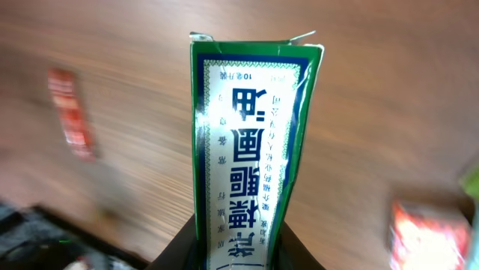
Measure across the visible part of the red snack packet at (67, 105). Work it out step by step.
Real size ~ 15.9 cm
Endpoints: (57, 69), (83, 159)
Apparent size = sqrt((83 - 57)**2 + (159 - 69)**2) = 94 px
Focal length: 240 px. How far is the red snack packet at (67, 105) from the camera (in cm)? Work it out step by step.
Distance from the camera = focal length * real size / apparent size = 240 * 15.9 / 94 = 40.6 cm
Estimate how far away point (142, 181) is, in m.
0.396
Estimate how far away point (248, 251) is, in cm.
7.6
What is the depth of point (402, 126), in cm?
22.7
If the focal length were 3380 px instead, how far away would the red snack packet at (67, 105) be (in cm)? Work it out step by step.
Distance from the camera = focal length * real size / apparent size = 3380 * 15.9 / 94 = 571.7 cm
